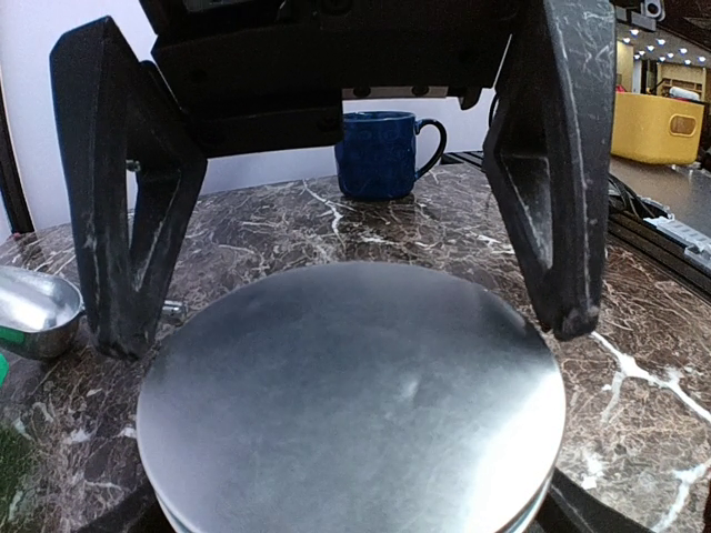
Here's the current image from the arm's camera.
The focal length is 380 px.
Pointing the fingers straight at the round silver lid calls for a shift of 0.3 cm left and 4.2 cm up.
Compared with the jaws, the metal scoop is off to the left.
Along where the gripper points, the separation between its tips and the metal scoop is 9.6 cm.
